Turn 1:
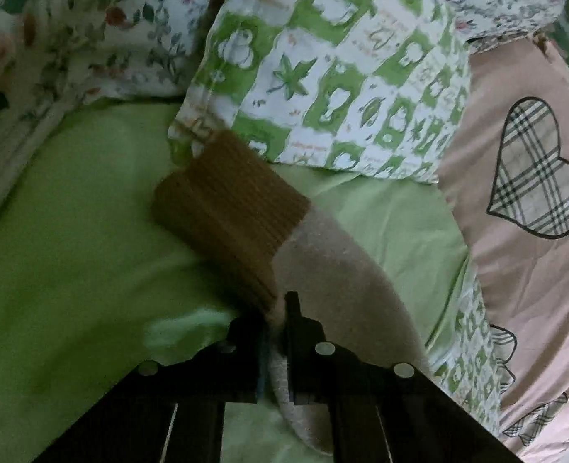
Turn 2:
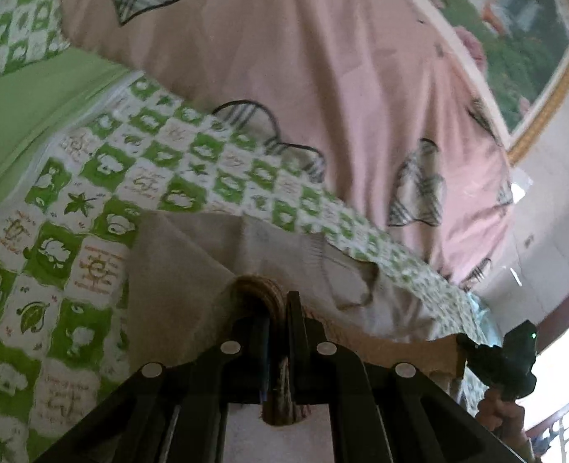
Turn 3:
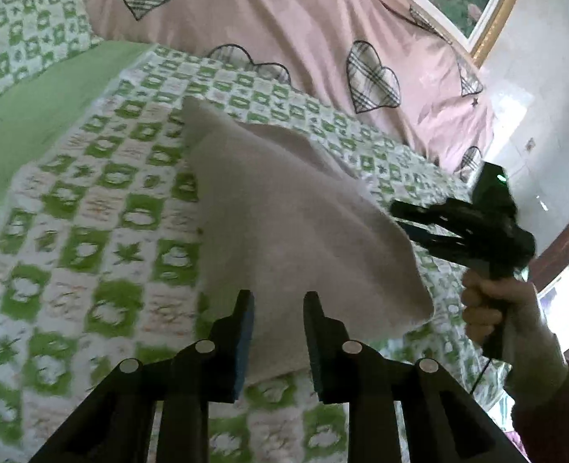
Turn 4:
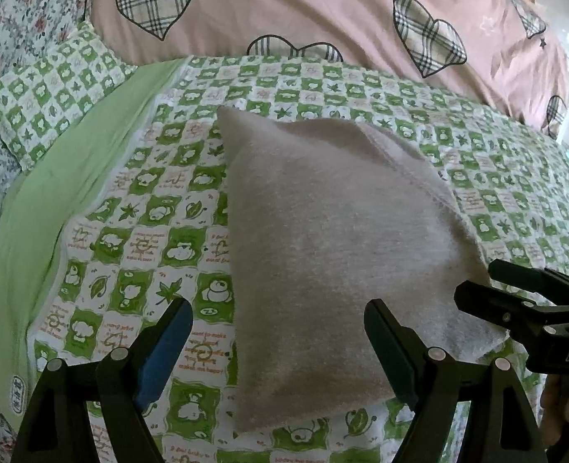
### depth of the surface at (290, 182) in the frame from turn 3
0.223 m

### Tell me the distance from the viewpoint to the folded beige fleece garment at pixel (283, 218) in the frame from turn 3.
0.196 m

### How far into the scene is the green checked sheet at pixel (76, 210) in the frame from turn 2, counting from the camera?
0.149 m

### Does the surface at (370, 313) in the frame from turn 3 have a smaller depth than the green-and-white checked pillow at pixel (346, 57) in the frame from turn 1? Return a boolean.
False

